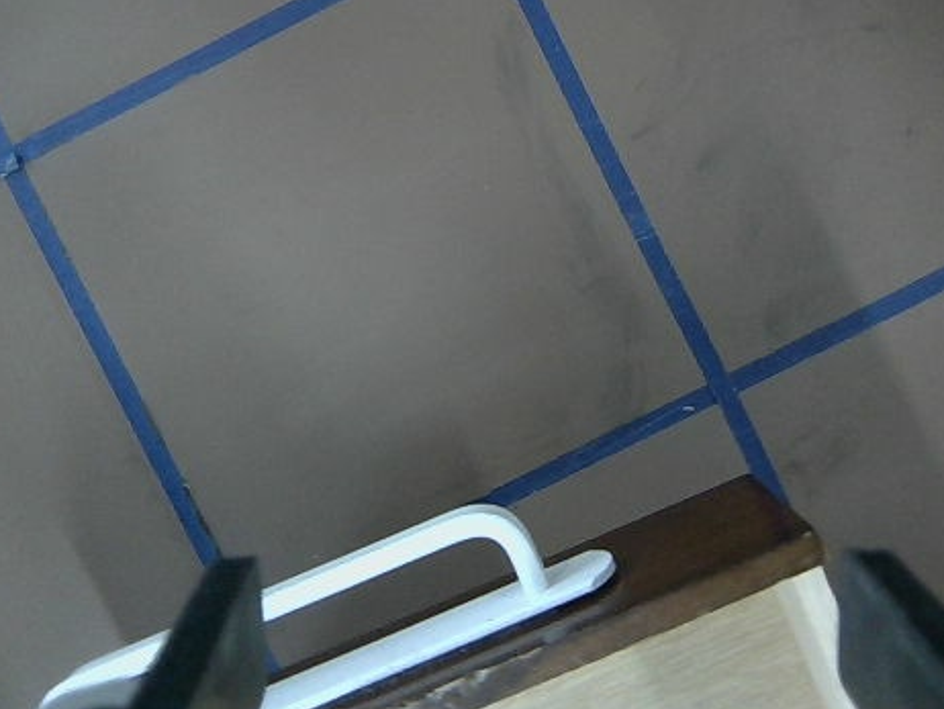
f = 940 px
hand lateral shift for the handle at pixel (x=379, y=558) ... 42 millimetres to the left.
end effector to the handle at pixel (x=379, y=558) axial ... 130 millimetres.
